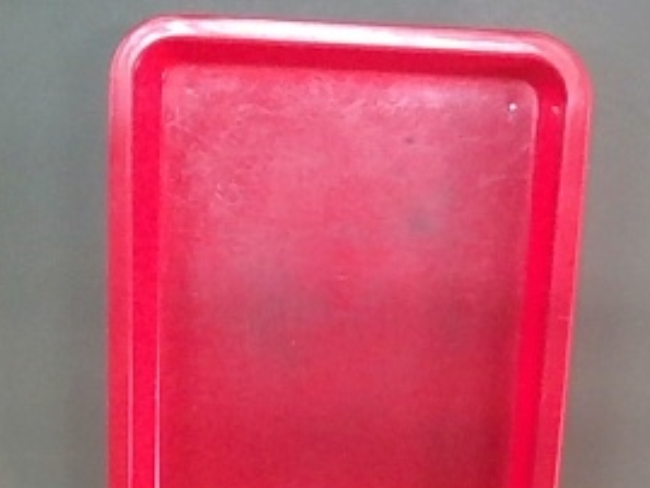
Operator: Please report the distance between the lens and the spot at (102, 170).
Robot: 22.0 inches.
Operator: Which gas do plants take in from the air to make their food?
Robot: Carbon dioxide
Operator: How distant is the red tray at (349, 305) from the spot at (305, 187)?
Robot: 2.9 inches.
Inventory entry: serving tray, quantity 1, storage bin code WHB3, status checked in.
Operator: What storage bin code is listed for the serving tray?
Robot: WHB3
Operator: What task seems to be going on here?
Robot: No clear task is visible, as there is just an empty tray with nothing touching it.
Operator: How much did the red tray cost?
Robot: I can't tell the tray's price from a photo.
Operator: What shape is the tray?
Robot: Rectangular with rounded corners
Operator: The red tray at (349, 305) is how far from the camera?
Robot: 22.0 inches.
